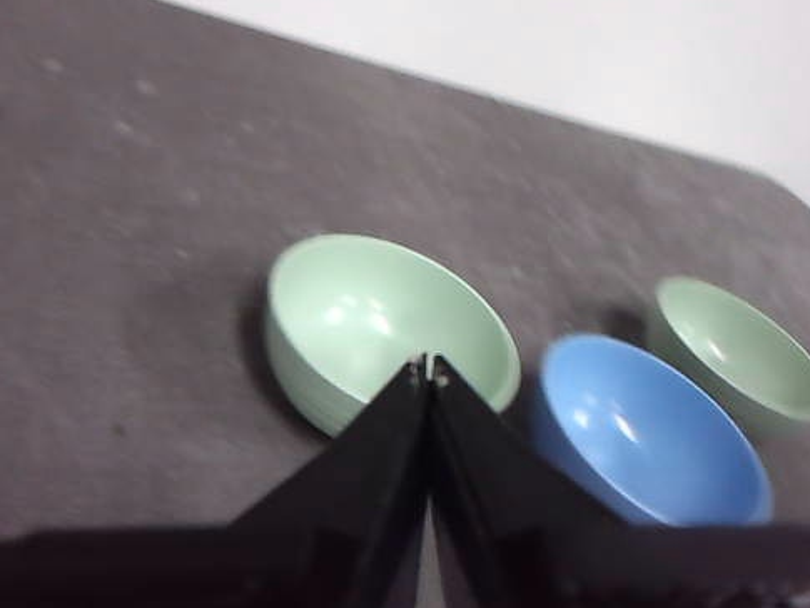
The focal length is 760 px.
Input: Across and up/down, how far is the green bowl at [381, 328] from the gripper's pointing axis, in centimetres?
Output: Left: 2.8 cm and down: 14.0 cm.
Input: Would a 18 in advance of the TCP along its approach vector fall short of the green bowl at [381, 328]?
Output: No.
